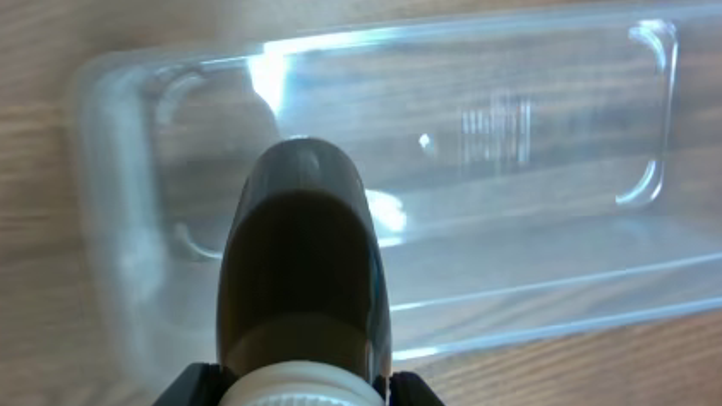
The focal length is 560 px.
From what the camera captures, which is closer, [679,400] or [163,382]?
[163,382]

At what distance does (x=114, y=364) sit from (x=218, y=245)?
94mm

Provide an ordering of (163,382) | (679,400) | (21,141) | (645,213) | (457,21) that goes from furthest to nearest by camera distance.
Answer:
(679,400)
(645,213)
(163,382)
(457,21)
(21,141)

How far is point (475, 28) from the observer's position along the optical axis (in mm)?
301

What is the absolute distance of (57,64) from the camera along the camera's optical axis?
10.08 inches

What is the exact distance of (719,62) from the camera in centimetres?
34.2

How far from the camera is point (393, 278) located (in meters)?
0.334

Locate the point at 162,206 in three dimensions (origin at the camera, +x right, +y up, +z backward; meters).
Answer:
(-0.106, -0.002, -0.288)

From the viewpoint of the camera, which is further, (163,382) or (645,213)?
(645,213)

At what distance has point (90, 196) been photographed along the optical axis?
27.8cm

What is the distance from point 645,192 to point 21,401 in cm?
39.1

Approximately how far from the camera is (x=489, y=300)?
355mm

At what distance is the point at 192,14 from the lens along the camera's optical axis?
265 millimetres

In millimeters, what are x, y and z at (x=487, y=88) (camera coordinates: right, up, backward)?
(68, 63, -313)

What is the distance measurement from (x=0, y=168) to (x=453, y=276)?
0.846 ft

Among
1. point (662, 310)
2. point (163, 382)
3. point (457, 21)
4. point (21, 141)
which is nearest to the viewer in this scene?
point (21, 141)

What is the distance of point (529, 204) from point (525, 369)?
0.114m

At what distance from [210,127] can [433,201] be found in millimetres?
132

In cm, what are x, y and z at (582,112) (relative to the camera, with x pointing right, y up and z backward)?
(12.5, 5.2, -33.1)

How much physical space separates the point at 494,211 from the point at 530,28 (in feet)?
0.340

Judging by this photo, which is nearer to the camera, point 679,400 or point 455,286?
point 455,286

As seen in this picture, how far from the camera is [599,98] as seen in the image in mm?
331

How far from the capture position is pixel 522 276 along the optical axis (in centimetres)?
35.5
